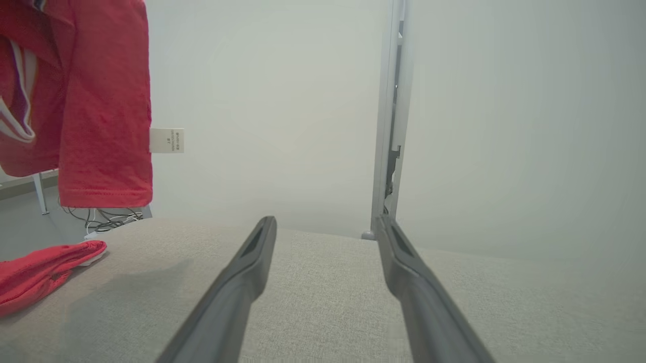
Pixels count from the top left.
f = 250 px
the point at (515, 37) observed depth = 50 centimetres
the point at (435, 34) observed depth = 55 centimetres
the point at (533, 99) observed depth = 53 centimetres
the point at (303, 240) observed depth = 47 centimetres
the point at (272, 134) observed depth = 76 centimetres
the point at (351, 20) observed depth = 59 centimetres
